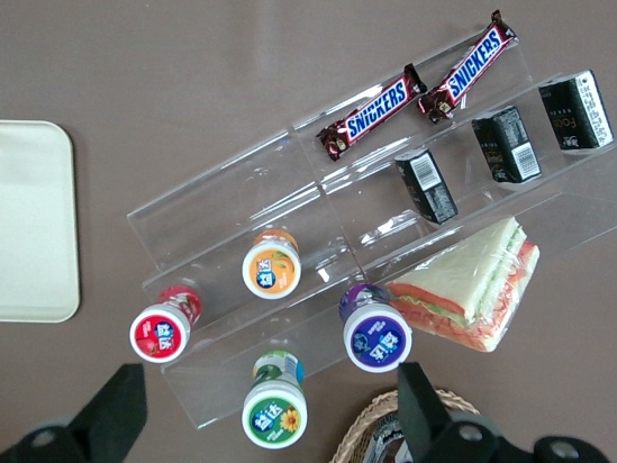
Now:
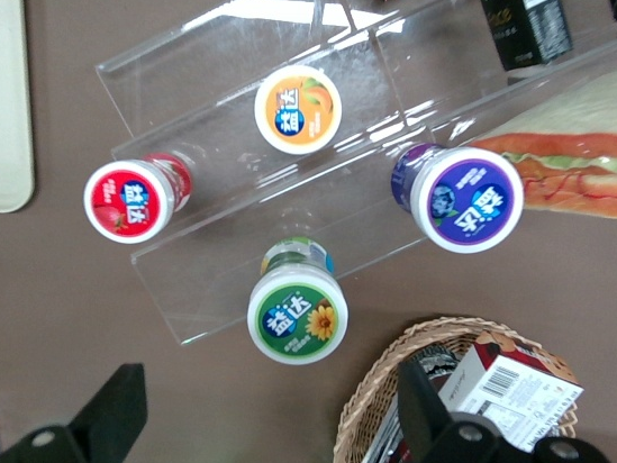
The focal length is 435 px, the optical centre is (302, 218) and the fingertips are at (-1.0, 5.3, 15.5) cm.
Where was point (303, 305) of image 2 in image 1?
[277, 410]
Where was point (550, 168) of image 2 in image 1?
[431, 312]
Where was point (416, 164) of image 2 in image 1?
[350, 307]
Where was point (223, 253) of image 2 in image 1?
[225, 362]
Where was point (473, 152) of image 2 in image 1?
[378, 309]
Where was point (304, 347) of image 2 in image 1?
[279, 437]
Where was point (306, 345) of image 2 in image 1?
[281, 435]
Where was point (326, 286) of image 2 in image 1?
[291, 396]
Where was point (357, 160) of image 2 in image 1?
[315, 295]
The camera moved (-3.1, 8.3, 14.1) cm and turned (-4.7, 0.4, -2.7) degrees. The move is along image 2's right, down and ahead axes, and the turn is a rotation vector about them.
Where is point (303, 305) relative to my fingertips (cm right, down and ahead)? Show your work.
Same point in image 1: (277, 410)
Lens distortion: small
With the camera's turn undone = (277, 410) rotated by (4.7, -0.4, 2.7) degrees = (267, 367)
Parallax in y = 367 - 305 = 62 px
Pixels from centre = 367 - 218 = 149 px
Depth = (focal length × move down - pixels from centre × move ahead) / parallax = (435 × 8.3 - 149 × 14.1) / 62 = (3610.5 - 2100.9) / 62 = 1509.6 / 62 = 24.3 cm
Right of the camera = (x - centre x) × depth / focal length = (303 - 302) × 24.3 / 435 = 0.1 cm
Down from the camera = (y - centre y) × depth / focal length = (305 - 218) × 24.3 / 435 = 4.9 cm
Offset = (right, down, depth) - fingertips = (0.1, 4.9, 24.3) - (-1.0, 5.3, 15.5) = (1.1, -0.4, 8.8) cm
Between the fingers? no
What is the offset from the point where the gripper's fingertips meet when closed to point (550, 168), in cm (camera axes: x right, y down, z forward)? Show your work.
Same point in image 1: (431, 312)
Lens distortion: small
With the camera's turn undone = (431, 312) rotated by (4.7, -0.4, 2.7) degrees = (422, 281)
Parallax in x = 422 - 550 = -128 px
Pixels from centre = 422 - 302 = 120 px
Depth = (focal length × move right - pixels from centre × move ahead) / parallax = (435 × (-3.1) - 120 × 14.1) / (-128) = (-1348.5 - 1692) / (-128) = -3040.5 / (-128) = 23.8 cm
Right of the camera = (x - centre x) × depth / focal length = (550 - 302) × 23.8 / 435 = 13.6 cm
Down from the camera = (y - centre y) × depth / focal length = (168 - 218) × 23.8 / 435 = -2.7 cm
Offset = (right, down, depth) - fingertips = (13.6, -2.7, 23.8) - (-1.0, 5.3, 15.5) = (14.6, -8.0, 8.3) cm
Between the fingers? no
